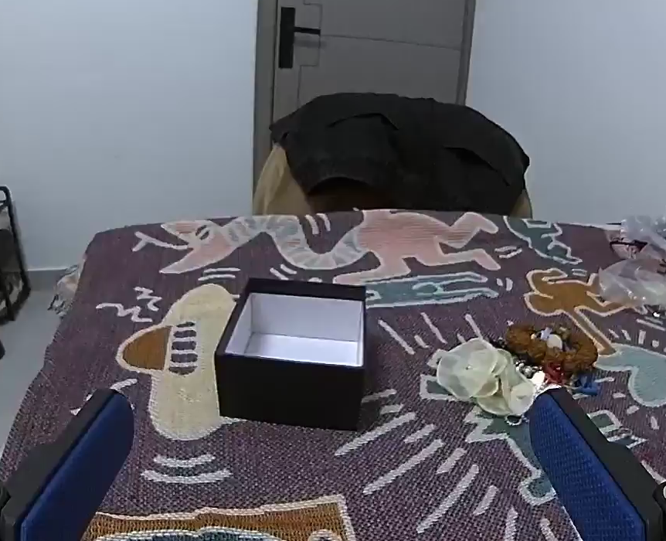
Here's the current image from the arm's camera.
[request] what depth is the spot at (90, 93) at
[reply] Approximately 153.1 centimeters
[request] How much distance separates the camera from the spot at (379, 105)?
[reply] Approximately 87.2 centimeters
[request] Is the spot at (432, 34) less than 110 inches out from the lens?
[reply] Yes
